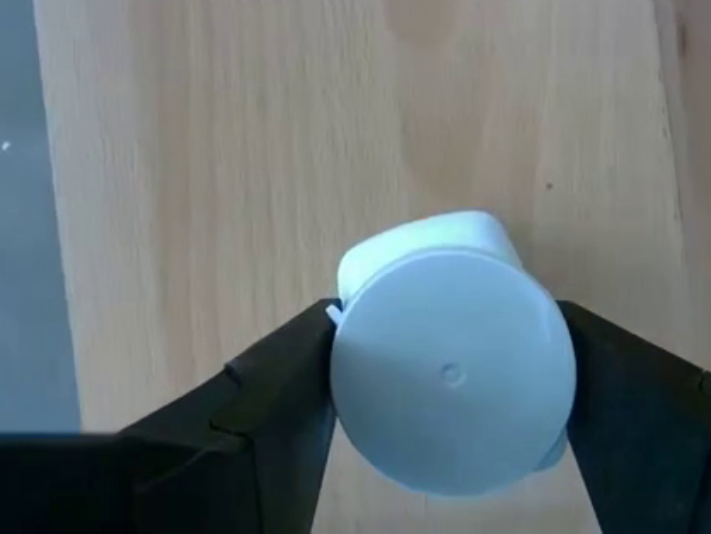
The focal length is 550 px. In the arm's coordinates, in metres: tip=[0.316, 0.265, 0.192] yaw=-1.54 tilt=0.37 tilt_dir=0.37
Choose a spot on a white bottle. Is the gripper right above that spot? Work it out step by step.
White bottle: pixel (449, 367)
Going straight down, the gripper lands at: (455, 327)
Offset right in the picture ≈ 0.000 m
Offset up in the picture ≈ -0.003 m
Picture right, in the arm's axes = (cos(yaw), sin(yaw)) = (cos(-1.54), sin(-1.54)) = (0.031, -1.000)
Picture up, in the arm's axes = (-sin(yaw), cos(yaw)) = (1.000, 0.031)
Move = offset right * picture right + offset up * picture up = 0.000 * (0.031, -1.000) + (-0.003) * (1.000, 0.031) = (-0.003, 0.000) m
Target = tip + move = (0.316, 0.265) + (-0.003, 0.000) = (0.313, 0.265) m
Distance to move = sqrt((-0.003)^2 + 0.000^2) = 0.003 m
Lined up (within 0.02 m)? 0.003 < 0.02, so yes
